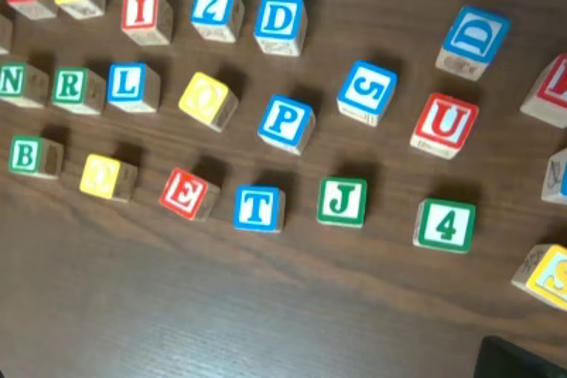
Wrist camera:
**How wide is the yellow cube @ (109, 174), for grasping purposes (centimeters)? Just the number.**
3.9

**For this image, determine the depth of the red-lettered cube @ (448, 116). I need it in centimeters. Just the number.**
28.6

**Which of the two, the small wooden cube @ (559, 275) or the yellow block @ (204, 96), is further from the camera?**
yellow block

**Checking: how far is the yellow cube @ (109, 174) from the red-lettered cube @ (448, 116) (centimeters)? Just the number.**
24.0

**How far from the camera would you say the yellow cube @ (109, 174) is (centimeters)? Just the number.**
35.2

